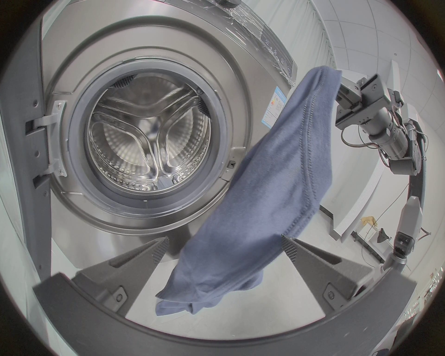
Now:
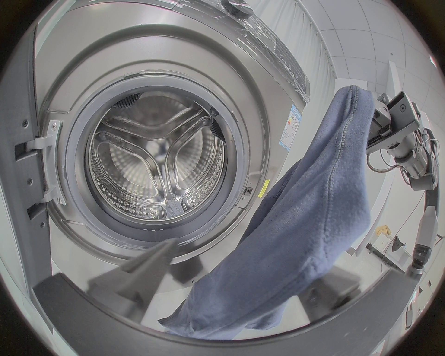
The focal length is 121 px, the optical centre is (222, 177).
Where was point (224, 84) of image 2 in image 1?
[210, 67]
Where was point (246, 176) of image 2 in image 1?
[229, 150]
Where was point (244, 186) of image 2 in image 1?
[227, 159]
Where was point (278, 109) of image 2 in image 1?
[261, 90]
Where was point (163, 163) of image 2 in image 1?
[155, 141]
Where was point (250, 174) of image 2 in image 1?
[233, 149]
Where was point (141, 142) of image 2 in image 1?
[133, 120]
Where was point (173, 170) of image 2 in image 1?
[164, 148]
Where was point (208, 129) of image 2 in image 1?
[197, 108]
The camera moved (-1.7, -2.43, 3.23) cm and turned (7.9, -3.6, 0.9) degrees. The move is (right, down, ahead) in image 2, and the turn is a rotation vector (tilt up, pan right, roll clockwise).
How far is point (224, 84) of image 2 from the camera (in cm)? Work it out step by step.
Match in image 1: (210, 67)
Lens distortion: too large to triangulate
Depth ≈ 16.6 cm
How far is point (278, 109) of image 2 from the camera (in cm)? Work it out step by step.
Match in image 1: (261, 90)
Lens distortion: too large to triangulate
Depth ≈ 23.0 cm
